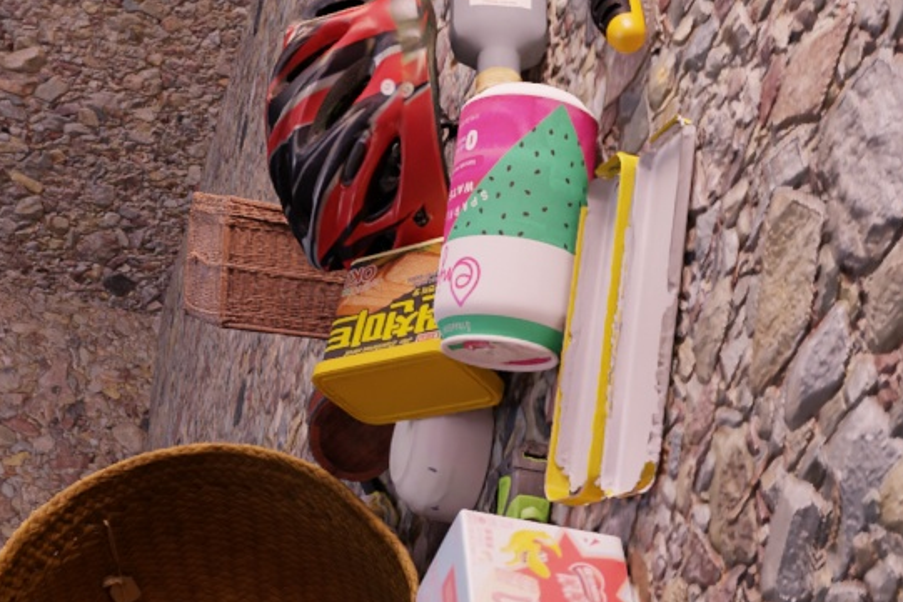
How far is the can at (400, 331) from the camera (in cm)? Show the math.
Opposite edges: (312, 379), (502, 381)
Physical size ~ 13.2 cm
Size in the image = sqrt((502 - 312)**2 + (381 - 379)**2) = 190 px
Focal length ~ 1530 px
Depth = focal length * physical size / size in the image = 1530 * 13.2 / 190 = 106.3 cm
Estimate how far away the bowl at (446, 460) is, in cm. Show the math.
Opposite edges: (447, 415), (447, 524)
Physical size ~ 7.9 cm
Size in the image = 524 - 415 = 109 px
Depth = focal length * physical size / size in the image = 1530 * 7.9 / 109 = 110.9 cm
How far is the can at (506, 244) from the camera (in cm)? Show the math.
Opposite edges: (537, 83), (490, 369)
Physical size ~ 18.2 cm
Size in the image = sqrt((537 - 490)**2 + (369 - 83)**2) = 290 px
Depth = focal length * physical size / size in the image = 1530 * 18.2 / 290 = 96.0 cm
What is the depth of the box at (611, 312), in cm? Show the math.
Opposite edges: (667, 125), (620, 497)
Physical size ~ 21.0 cm
Size in the image = sqrt((667 - 620)**2 + (497 - 125)**2) = 375 px
Depth = focal length * physical size / size in the image = 1530 * 21.0 / 375 = 85.7 cm
